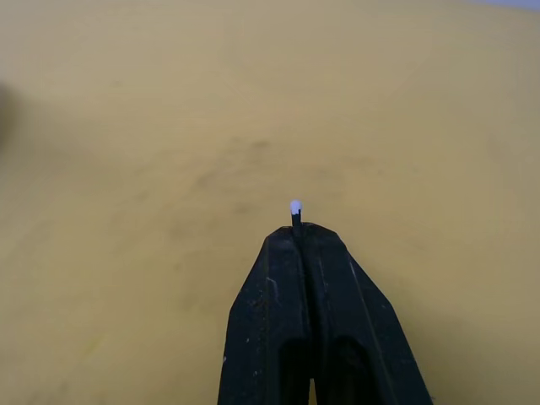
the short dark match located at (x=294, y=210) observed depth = 0.12 m
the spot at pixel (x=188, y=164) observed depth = 0.13 m
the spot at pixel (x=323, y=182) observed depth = 0.13 m
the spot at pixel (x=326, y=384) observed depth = 0.06 m
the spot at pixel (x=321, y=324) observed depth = 0.06 m
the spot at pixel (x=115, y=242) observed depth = 0.11 m
